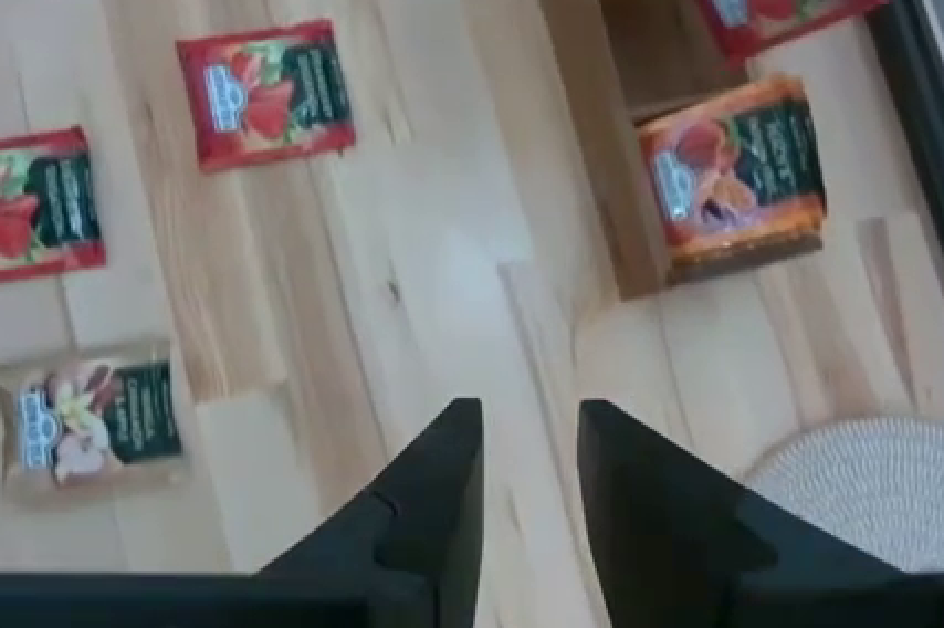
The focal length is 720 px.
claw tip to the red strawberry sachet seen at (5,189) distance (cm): 31.2
